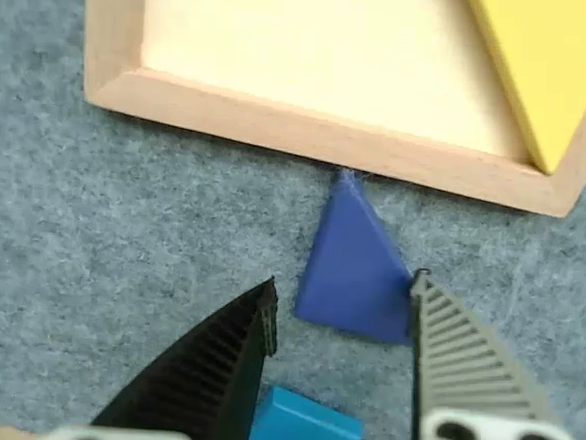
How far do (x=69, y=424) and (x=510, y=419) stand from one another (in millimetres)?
153

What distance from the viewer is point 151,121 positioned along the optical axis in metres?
0.120

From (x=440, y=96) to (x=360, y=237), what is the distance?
4.0 centimetres

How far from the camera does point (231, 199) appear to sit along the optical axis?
0.128m

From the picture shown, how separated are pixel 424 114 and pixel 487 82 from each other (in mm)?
16

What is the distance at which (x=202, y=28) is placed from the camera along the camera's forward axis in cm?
10.7

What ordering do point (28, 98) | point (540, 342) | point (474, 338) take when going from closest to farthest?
point (474, 338) → point (28, 98) → point (540, 342)

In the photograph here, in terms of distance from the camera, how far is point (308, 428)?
150mm

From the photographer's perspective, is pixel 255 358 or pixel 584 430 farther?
pixel 584 430

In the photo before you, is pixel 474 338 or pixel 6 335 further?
pixel 6 335

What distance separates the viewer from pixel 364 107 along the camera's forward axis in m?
0.113

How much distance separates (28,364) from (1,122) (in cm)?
8.2

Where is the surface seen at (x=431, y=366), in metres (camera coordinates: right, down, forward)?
(0.027, 0.028, 0.090)

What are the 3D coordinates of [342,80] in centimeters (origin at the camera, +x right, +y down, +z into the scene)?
(1.2, -3.3, 11.0)

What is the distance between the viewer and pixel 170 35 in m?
0.108

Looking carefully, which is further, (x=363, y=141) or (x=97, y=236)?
(x=97, y=236)

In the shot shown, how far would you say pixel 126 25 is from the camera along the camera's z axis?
0.104 m

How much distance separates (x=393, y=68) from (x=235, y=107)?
38 millimetres

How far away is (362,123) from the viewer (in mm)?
114

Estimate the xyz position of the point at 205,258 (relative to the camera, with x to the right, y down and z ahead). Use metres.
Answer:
(-0.025, 0.011, 0.136)

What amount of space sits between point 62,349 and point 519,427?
13.7 cm

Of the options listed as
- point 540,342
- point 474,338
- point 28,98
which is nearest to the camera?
point 474,338

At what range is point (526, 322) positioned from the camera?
0.455 ft
